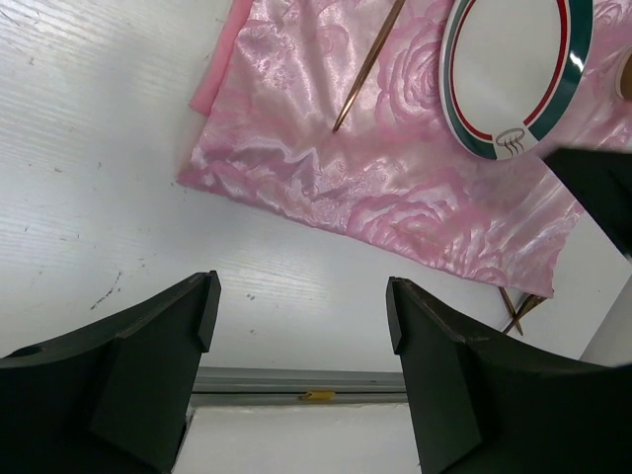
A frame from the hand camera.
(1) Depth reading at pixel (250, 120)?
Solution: 29.5 centimeters.
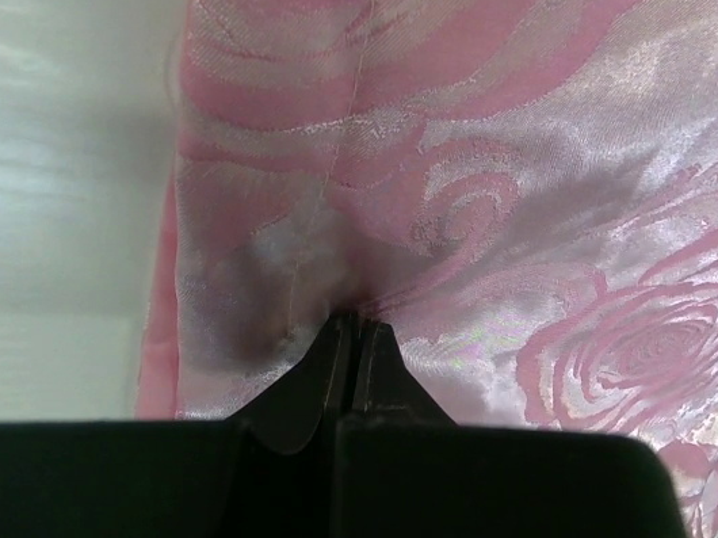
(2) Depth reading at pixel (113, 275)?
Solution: 11.6 centimeters.
